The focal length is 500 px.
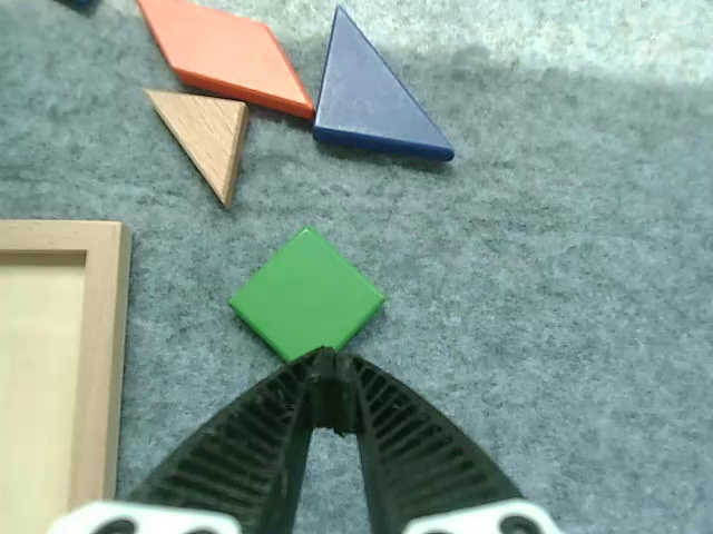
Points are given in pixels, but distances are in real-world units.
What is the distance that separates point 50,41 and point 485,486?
19.9cm

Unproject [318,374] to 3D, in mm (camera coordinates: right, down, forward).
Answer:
(-12, 24, 114)

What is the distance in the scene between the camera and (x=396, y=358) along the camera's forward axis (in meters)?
0.165

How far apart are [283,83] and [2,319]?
0.384ft

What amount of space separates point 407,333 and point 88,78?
5.55 inches

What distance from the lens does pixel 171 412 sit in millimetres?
159

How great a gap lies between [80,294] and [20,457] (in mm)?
52

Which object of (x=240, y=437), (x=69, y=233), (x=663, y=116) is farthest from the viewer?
(x=663, y=116)

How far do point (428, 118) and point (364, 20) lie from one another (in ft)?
0.156

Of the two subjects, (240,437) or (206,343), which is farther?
(206,343)

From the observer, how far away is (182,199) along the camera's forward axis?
17.0cm

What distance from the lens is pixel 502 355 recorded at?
0.548 feet

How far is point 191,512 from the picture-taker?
0.073 metres

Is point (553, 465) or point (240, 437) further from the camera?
point (553, 465)

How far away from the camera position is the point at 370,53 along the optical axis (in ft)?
0.561

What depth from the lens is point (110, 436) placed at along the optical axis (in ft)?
0.493

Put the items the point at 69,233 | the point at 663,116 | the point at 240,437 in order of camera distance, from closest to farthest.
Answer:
the point at 240,437 → the point at 69,233 → the point at 663,116

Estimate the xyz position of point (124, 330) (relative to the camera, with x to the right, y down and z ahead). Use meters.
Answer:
(-0.077, 0.020, 0.159)

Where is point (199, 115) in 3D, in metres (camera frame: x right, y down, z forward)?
(-0.056, -0.050, 0.166)

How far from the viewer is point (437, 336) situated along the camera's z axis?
167 mm

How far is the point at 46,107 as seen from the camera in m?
0.173

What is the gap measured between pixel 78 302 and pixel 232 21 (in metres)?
0.106

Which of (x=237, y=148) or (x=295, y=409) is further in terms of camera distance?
(x=237, y=148)
